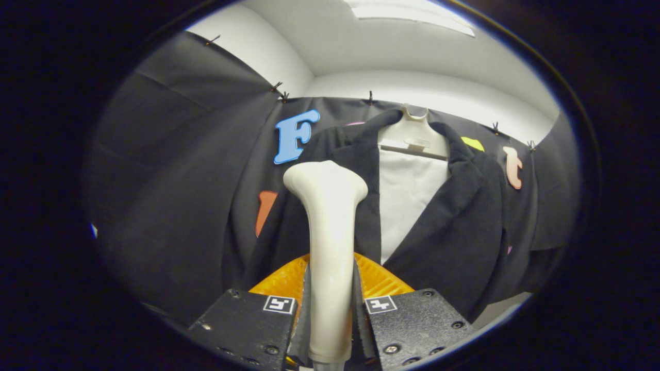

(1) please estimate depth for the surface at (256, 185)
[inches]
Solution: Around 28.3 inches.
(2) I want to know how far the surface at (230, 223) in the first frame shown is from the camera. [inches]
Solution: Around 23.5 inches.
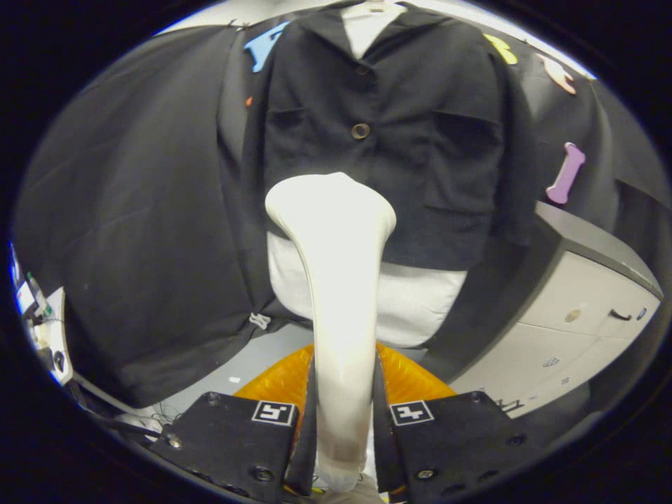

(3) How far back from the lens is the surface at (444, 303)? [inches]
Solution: Around 12.1 inches.
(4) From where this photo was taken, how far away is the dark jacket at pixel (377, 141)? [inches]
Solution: Around 10.0 inches.
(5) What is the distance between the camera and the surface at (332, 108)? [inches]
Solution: Around 9.7 inches.
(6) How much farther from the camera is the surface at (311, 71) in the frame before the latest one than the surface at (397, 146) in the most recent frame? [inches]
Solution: 55.9 inches.
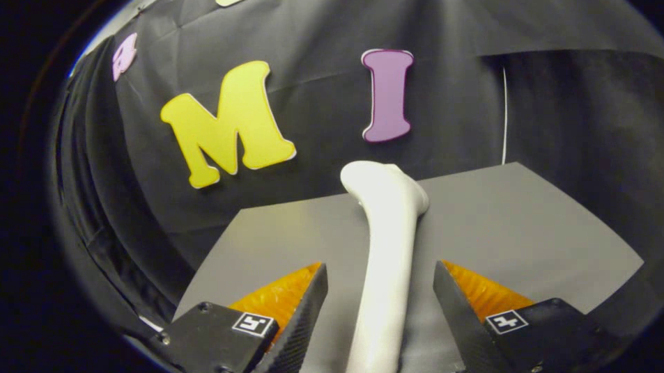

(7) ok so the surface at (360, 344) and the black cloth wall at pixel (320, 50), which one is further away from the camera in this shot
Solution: The black cloth wall at pixel (320, 50).
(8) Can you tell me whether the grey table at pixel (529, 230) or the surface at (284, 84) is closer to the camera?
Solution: The grey table at pixel (529, 230).
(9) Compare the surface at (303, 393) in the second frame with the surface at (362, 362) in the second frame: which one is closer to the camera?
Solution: The surface at (303, 393) in the second frame.
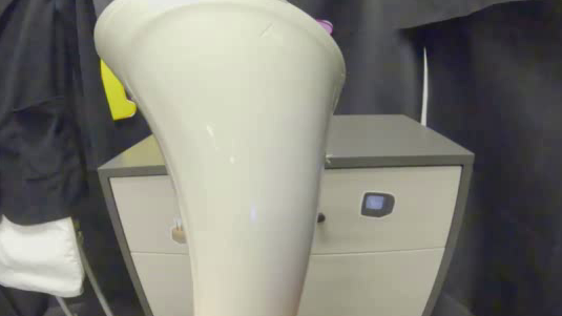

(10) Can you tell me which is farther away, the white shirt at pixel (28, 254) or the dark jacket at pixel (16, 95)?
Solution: The white shirt.
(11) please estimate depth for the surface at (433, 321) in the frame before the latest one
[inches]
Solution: Around 4.7 inches.
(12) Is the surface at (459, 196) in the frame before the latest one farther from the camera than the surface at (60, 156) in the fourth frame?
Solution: No.
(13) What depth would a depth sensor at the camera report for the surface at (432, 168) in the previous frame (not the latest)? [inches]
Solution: Around 23.0 inches.
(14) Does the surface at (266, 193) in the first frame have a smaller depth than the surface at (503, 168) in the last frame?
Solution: No.
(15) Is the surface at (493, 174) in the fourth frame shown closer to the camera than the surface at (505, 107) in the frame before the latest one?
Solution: No.
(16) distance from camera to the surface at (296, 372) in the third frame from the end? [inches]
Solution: Around 3.9 inches.
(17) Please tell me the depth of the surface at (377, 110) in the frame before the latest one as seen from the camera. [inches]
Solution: Around 20.8 inches.
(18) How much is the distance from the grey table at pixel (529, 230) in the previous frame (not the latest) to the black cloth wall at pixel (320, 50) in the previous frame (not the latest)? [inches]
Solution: Around 22.9 inches.
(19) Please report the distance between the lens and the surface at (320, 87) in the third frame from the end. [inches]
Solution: Around 9.2 inches.
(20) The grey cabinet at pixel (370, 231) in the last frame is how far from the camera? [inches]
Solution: Around 16.0 inches.
